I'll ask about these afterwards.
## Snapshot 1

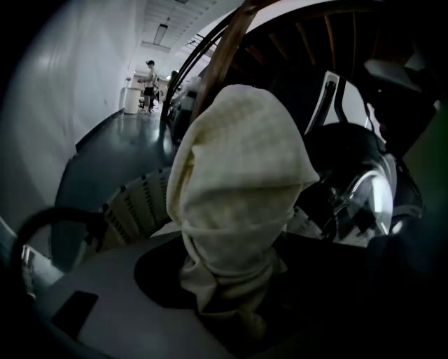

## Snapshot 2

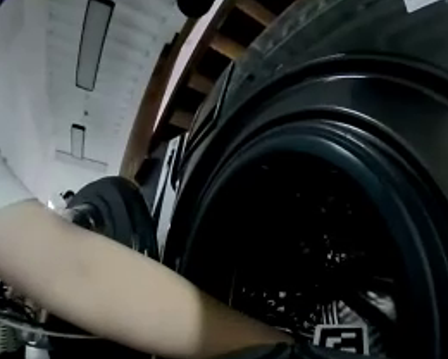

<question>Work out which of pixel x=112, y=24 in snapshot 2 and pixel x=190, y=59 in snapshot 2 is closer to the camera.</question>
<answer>pixel x=190, y=59 in snapshot 2</answer>
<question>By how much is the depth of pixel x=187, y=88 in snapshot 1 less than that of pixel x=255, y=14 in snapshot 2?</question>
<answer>408 mm</answer>
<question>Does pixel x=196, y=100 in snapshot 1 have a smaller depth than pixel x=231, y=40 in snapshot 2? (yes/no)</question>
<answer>yes</answer>
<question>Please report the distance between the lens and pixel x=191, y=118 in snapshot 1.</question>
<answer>988 mm</answer>
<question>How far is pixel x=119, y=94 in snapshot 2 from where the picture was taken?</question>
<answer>3306 mm</answer>
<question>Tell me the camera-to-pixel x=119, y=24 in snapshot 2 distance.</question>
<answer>2350 mm</answer>
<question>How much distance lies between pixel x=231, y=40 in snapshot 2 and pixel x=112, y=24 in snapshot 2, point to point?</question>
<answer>1467 mm</answer>
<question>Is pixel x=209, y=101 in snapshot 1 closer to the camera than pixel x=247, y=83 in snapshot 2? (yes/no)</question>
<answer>no</answer>
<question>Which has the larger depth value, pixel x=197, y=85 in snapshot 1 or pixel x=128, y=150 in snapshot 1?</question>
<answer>pixel x=197, y=85 in snapshot 1</answer>
